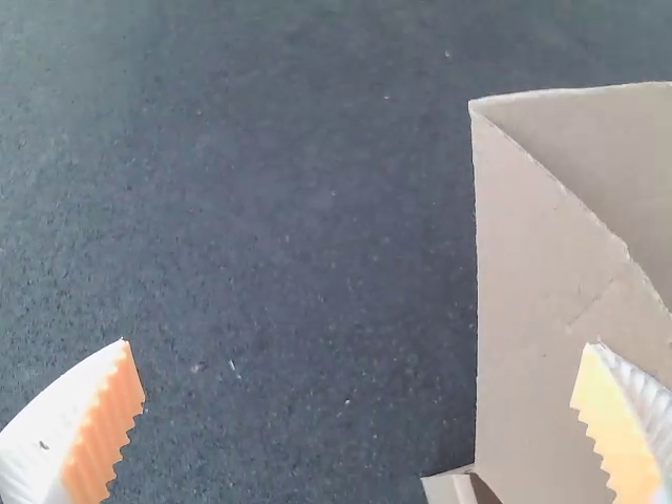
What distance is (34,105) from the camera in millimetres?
353

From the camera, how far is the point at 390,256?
0.32 meters

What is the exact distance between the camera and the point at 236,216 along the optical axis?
0.32 metres

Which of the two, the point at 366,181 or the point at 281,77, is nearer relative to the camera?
the point at 366,181

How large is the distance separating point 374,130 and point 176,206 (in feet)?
0.42

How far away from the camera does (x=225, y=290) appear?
0.31 metres

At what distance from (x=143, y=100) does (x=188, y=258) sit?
0.418 ft

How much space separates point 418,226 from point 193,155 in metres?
0.14

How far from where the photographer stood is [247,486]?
26.6 centimetres

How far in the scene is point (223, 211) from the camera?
32.4 cm

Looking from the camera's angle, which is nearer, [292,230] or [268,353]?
[268,353]

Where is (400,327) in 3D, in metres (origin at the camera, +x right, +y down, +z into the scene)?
(0.020, 0.034, 0.302)

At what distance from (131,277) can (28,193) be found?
109mm

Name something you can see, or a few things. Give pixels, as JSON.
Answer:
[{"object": "lid", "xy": [557, 295]}]

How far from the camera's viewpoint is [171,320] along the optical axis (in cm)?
29.8

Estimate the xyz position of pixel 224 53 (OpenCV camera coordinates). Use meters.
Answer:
(-0.097, -0.146, 0.372)

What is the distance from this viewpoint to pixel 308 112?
1.156ft

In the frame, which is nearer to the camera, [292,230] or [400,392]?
[400,392]
